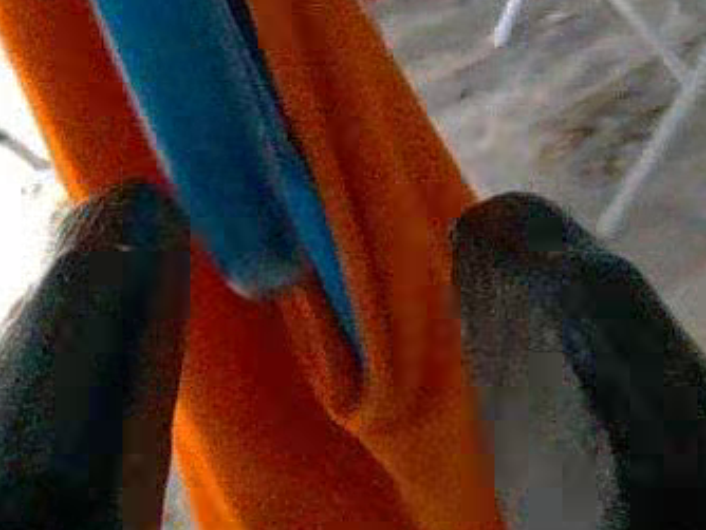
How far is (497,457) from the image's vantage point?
0.09 meters

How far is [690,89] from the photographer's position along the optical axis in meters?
0.83

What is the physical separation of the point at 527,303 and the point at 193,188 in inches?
1.39

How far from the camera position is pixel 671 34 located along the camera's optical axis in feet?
3.68

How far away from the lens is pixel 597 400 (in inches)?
2.62

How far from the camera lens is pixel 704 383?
70 millimetres

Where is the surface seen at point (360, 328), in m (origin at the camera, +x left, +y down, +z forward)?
(-0.001, 0.008, 0.107)

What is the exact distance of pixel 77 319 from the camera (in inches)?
2.75

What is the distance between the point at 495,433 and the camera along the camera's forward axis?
0.09m

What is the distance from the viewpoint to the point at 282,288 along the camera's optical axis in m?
0.10

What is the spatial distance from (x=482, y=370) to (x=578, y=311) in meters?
0.02

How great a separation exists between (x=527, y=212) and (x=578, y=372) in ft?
0.10

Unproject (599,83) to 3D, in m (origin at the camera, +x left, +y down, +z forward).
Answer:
(-0.304, -0.228, 1.098)

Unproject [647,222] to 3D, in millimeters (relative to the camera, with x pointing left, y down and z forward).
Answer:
(-308, -47, 946)

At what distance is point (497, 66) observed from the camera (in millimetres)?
1171
